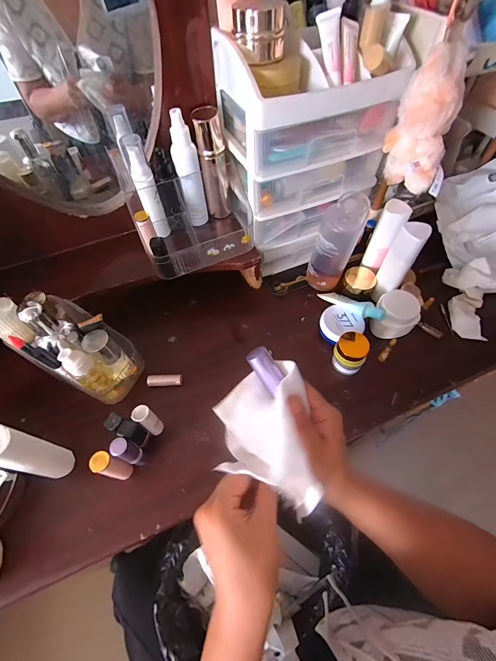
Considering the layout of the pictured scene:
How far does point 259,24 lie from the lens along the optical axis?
0.346 metres

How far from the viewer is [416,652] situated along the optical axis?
0.677 ft

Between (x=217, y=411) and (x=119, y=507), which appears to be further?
(x=119, y=507)

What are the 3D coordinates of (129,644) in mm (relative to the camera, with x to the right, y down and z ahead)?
(-191, 506, 481)

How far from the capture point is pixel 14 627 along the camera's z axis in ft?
2.927

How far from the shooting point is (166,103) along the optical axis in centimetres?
43.5

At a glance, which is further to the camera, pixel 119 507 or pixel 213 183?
pixel 213 183

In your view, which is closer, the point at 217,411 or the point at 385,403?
the point at 217,411

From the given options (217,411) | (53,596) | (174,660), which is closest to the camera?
(217,411)

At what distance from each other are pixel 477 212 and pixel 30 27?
3.737ft

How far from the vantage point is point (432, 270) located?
0.599 metres

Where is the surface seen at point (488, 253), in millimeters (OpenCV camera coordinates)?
(458, -147, 570)

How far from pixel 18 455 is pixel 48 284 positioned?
307mm

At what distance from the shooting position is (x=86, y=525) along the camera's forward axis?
38.8 centimetres

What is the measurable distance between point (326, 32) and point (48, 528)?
0.711m

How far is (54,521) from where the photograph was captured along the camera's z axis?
387mm

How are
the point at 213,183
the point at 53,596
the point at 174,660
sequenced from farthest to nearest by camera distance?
the point at 53,596, the point at 213,183, the point at 174,660

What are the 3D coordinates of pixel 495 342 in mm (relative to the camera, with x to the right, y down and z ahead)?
(415, 20, 501)

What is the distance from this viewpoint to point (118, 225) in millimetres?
533

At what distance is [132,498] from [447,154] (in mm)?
835

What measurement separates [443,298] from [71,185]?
87.1cm

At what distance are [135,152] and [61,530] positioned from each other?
20.41 inches

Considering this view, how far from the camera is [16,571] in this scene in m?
0.357
